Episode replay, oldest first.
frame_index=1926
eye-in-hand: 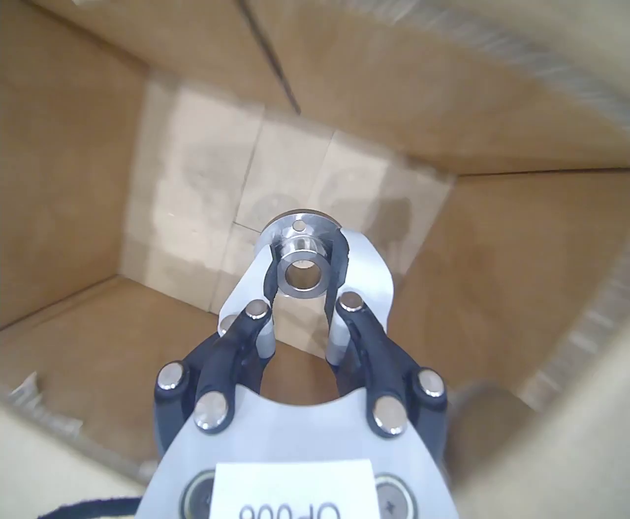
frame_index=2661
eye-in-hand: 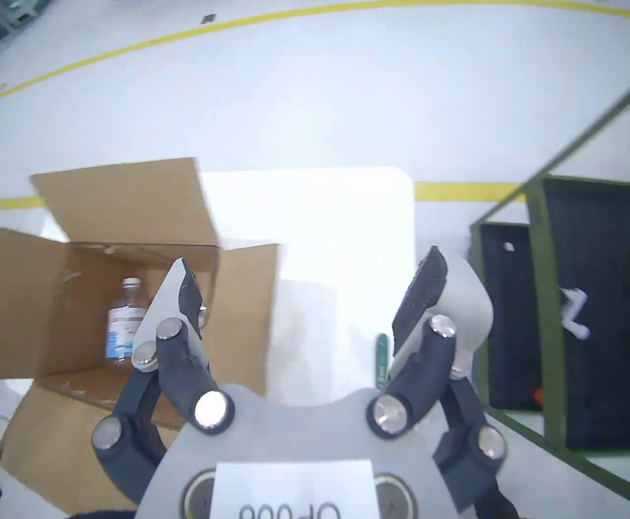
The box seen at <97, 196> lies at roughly 0.325 metres from the camera.
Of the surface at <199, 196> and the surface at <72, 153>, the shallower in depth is the surface at <199, 196>.
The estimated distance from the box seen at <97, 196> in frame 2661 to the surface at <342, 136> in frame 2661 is 1.192 metres.
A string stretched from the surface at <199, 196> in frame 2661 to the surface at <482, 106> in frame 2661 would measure 1.558 metres.
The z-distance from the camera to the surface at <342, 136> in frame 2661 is 1.265 metres.
